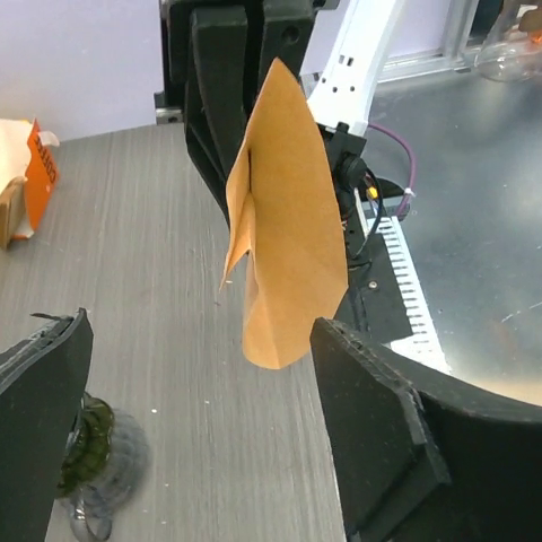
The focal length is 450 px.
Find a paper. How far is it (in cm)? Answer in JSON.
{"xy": [281, 194], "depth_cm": 16.9}
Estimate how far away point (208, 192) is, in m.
0.675
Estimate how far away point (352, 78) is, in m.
0.455
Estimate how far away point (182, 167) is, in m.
0.716
